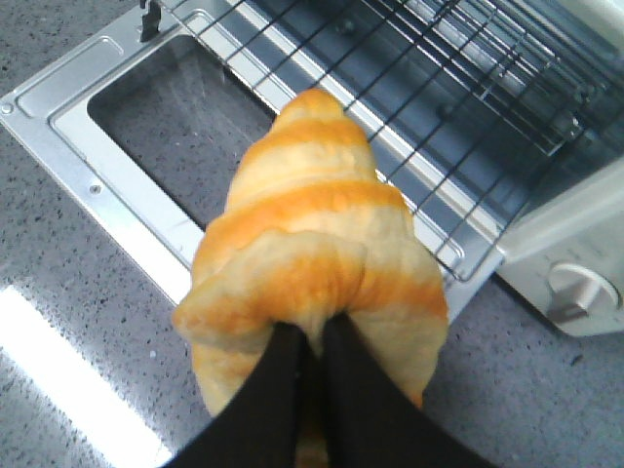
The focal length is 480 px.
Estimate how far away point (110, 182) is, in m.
0.286
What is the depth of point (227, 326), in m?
0.113
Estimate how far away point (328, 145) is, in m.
0.138
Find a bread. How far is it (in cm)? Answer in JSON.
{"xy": [313, 241], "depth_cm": 11.6}
